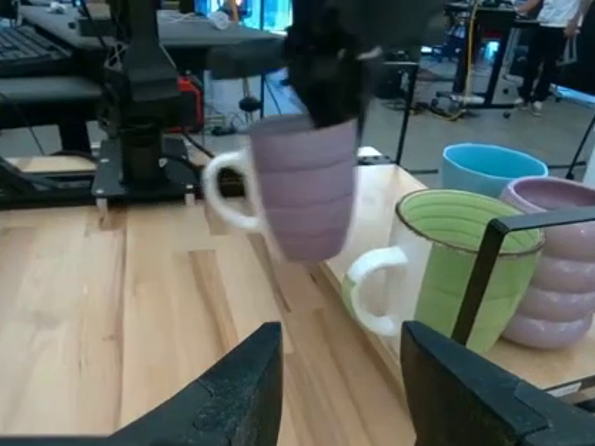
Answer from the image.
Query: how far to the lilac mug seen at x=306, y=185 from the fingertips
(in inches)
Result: 9.3
